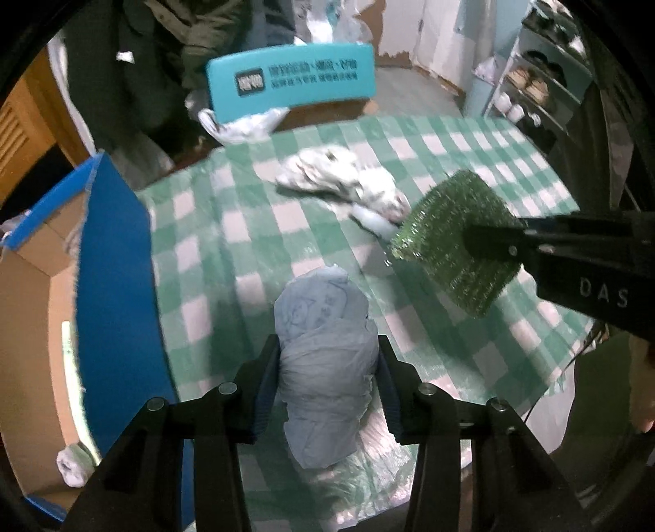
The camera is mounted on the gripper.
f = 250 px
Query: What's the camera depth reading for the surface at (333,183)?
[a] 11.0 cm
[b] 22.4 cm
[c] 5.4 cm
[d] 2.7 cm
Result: b
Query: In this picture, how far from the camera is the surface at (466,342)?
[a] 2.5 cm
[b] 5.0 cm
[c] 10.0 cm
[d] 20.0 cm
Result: d
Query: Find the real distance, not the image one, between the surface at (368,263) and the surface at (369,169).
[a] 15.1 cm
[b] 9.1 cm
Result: b
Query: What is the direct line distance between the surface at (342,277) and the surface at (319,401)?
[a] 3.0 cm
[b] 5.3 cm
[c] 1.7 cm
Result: b
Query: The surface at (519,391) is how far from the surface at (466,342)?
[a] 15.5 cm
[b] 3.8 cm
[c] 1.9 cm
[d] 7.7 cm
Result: d
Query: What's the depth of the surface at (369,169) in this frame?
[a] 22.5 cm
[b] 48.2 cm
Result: a
